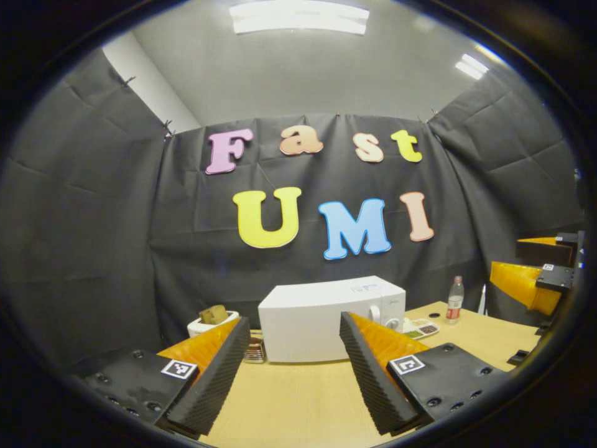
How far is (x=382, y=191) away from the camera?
3.499 ft

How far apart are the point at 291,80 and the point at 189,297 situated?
8.596 feet

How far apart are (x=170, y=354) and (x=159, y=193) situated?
1.190 metres

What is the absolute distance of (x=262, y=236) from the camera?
0.956 m

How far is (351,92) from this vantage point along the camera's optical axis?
1910 mm

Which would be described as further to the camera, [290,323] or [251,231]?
[251,231]

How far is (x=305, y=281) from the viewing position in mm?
916

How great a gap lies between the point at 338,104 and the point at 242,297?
8.788 feet

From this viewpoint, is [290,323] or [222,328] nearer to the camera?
[222,328]

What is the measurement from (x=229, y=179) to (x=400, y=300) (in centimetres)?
103.8

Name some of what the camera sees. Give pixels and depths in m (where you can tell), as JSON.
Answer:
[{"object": "wooden table", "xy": [290, 404]}, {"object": "white microwave oven", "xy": [328, 318], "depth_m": 0.505}, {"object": "bottle", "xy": [454, 300]}]

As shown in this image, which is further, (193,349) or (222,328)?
(222,328)

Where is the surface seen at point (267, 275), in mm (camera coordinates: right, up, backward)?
(-146, -278, -912)

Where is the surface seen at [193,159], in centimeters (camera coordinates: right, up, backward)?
(-65.3, 46.6, -106.7)

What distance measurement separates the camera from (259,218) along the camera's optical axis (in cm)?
98.1

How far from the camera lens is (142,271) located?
2.433 feet

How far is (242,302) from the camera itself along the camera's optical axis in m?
0.864

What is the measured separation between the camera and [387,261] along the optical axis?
943 mm
